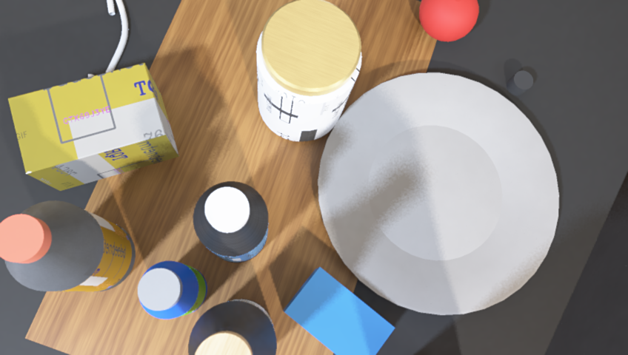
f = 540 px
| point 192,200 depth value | 525 mm |
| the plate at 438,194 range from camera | 545 mm |
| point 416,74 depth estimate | 553 mm |
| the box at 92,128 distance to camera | 453 mm |
